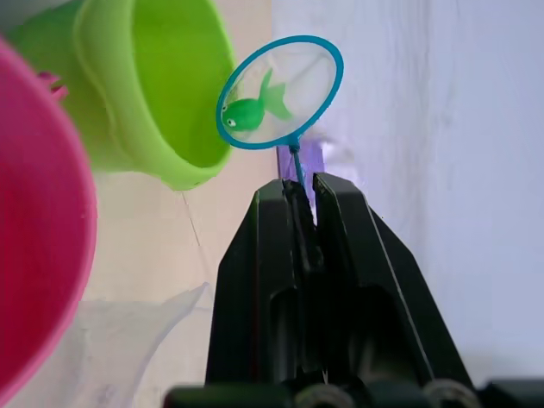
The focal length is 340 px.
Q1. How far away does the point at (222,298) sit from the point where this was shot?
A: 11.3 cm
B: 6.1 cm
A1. B

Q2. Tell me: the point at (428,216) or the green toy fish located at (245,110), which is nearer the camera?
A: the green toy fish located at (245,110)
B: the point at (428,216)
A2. A

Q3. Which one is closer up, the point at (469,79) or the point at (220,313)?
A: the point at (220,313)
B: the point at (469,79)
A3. A

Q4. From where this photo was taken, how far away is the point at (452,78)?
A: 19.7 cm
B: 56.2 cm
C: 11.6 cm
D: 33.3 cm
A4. B

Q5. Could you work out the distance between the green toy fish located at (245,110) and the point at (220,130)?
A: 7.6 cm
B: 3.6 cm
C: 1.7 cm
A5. C

